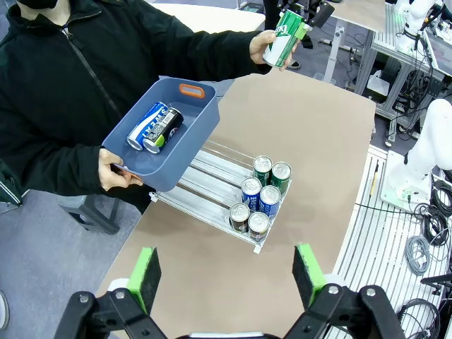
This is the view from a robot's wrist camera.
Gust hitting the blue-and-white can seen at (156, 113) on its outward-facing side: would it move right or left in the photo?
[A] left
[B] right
B

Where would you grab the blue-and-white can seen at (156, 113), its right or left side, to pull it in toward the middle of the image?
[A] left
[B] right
B

